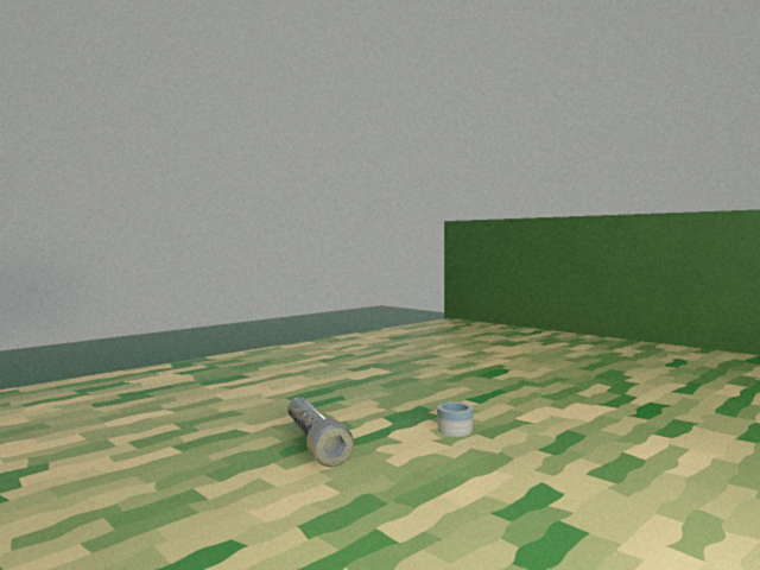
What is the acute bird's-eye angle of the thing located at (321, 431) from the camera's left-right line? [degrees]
~67°
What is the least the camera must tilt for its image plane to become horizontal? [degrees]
~85°
